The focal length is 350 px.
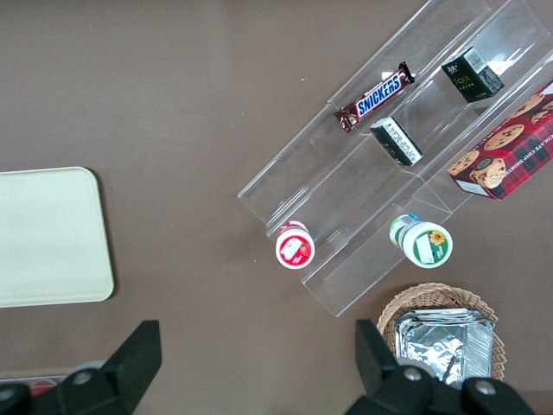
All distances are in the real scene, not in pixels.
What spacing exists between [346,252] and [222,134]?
0.989 feet

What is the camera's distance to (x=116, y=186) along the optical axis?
61.3cm

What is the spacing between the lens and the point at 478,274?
626 millimetres

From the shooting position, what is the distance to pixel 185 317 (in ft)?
2.127

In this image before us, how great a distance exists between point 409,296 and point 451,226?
14.5cm

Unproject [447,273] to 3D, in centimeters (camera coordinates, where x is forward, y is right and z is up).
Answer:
(62.8, 30.1, -12.5)

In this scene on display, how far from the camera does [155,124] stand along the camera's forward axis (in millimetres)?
593

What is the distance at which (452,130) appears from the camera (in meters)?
0.578

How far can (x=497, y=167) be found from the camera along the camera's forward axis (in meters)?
0.380

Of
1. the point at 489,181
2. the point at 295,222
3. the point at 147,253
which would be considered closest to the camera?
the point at 489,181

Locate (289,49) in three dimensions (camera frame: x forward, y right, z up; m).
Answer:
(0.571, 0.012, 0.258)

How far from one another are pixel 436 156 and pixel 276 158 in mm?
265

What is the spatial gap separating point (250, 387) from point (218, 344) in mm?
107

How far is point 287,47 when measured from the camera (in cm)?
57.1

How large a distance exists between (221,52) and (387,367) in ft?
1.886

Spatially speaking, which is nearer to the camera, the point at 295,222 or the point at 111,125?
the point at 295,222

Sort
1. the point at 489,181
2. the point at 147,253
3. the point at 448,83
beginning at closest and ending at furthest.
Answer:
the point at 489,181 < the point at 448,83 < the point at 147,253

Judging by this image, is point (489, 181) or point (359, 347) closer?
point (359, 347)

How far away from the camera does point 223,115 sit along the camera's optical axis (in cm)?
58.9

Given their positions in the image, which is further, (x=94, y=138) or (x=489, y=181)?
(x=94, y=138)

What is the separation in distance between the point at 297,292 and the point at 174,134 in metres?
0.361

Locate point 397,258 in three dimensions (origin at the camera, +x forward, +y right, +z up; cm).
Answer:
(57.8, 19.4, -9.1)

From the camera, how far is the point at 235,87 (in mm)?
582
